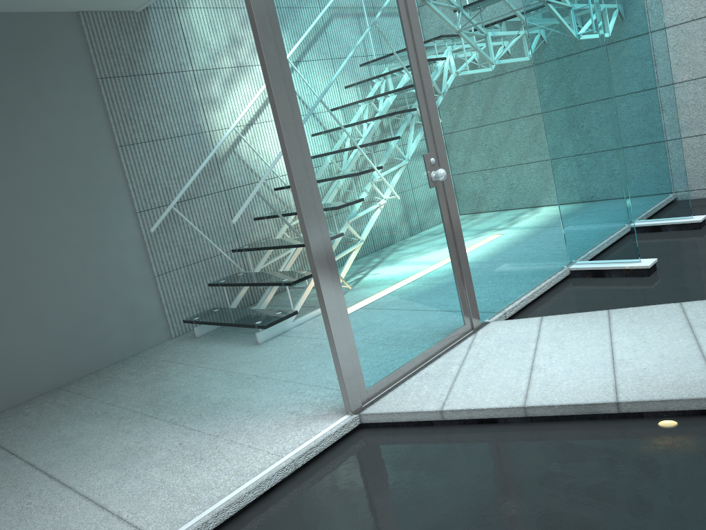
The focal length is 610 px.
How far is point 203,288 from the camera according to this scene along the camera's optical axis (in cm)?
399

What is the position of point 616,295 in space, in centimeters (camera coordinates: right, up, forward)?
(125, -24, 291)

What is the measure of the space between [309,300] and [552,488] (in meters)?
2.54

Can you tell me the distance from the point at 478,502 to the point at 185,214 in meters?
2.85

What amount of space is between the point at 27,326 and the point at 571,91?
3089 millimetres

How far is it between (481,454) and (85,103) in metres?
2.94

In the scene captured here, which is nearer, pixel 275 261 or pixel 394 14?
pixel 394 14

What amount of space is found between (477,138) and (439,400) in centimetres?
127

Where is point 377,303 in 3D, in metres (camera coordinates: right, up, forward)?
(0.09, -0.22, 2.27)

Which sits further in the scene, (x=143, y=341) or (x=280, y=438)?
(x=143, y=341)

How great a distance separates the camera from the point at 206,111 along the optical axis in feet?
13.4

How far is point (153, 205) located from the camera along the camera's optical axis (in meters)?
3.77

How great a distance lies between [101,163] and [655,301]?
3023 millimetres

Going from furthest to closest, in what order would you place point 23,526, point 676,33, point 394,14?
point 676,33 > point 394,14 > point 23,526

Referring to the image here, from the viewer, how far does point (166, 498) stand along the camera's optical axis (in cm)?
186

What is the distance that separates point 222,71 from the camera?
4.18 meters

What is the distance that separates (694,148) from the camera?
14.8ft

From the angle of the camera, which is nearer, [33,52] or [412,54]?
[412,54]

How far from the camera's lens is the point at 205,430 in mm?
2303

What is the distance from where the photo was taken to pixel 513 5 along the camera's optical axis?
3099 millimetres

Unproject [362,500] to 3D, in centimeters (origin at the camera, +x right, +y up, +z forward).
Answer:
(3, -72, 172)

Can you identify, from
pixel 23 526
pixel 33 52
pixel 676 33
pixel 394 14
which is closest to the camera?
pixel 23 526

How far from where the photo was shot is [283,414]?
2.28 metres
